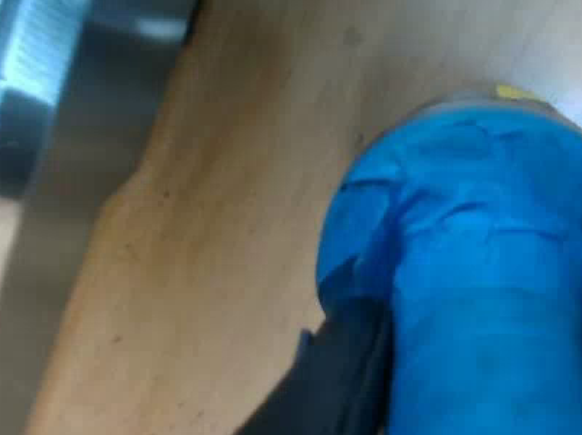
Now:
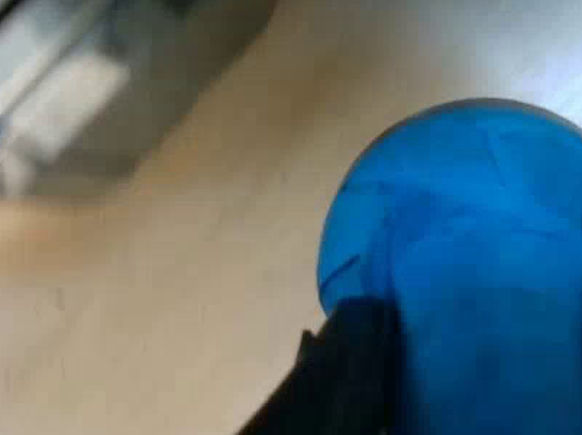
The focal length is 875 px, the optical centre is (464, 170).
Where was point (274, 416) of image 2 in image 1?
on the gripper
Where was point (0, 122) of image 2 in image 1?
out of view
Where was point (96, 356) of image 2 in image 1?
out of view
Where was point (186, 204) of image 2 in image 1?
out of view
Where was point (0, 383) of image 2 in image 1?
out of view
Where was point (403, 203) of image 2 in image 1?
moved
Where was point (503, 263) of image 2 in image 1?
moved
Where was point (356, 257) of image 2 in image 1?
moved
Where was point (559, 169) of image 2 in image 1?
moved
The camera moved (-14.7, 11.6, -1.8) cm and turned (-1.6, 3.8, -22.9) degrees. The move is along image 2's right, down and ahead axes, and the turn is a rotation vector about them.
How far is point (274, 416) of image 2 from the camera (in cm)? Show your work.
In image 1: it moves with the camera, so can't triangulate
Depth by eye: about 8.6 cm
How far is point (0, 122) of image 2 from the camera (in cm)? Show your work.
In image 1: out of view, so can't triangulate
Depth by eye: about 19.9 cm
